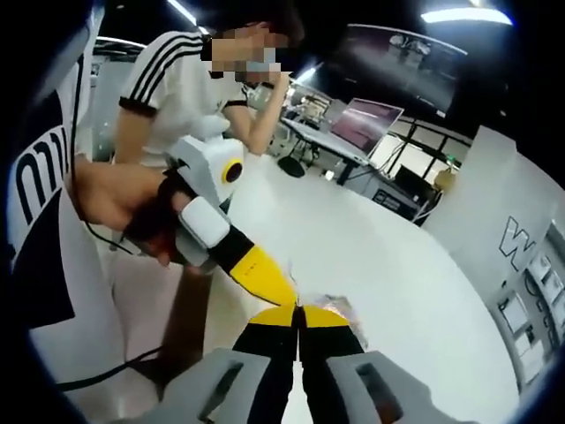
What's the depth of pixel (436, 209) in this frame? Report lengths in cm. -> 217.8 centimeters
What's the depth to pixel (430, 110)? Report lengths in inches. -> 15.9 inches
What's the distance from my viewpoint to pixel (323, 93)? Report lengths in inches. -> 168.6 inches
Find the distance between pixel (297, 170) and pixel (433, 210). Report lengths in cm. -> 269.1 centimeters
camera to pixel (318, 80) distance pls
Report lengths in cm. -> 409.2 centimeters
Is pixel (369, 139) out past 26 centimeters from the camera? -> yes
